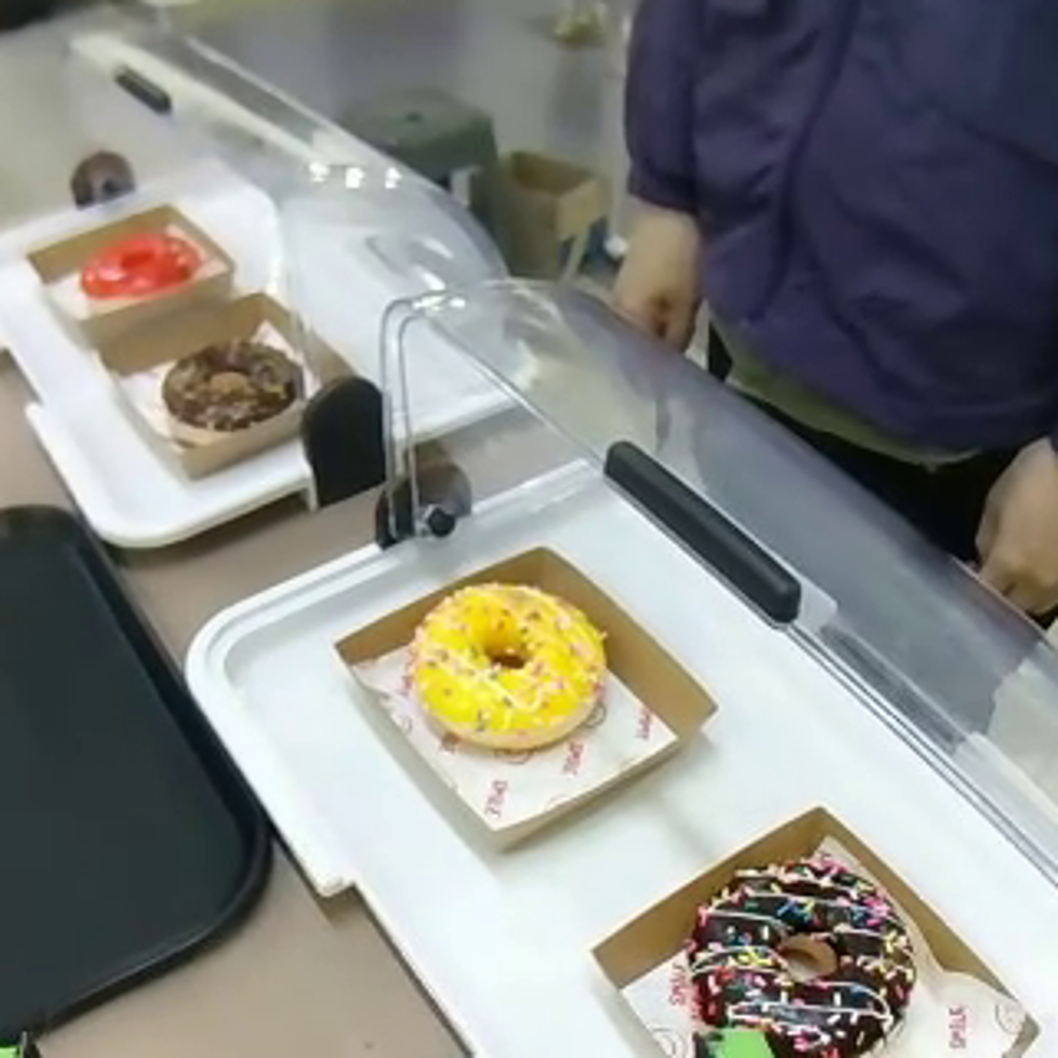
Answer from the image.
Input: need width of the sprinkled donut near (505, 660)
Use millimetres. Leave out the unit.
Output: 91
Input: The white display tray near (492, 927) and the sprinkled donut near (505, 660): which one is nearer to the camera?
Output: white display tray
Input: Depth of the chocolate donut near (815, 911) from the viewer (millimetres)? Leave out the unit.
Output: 467
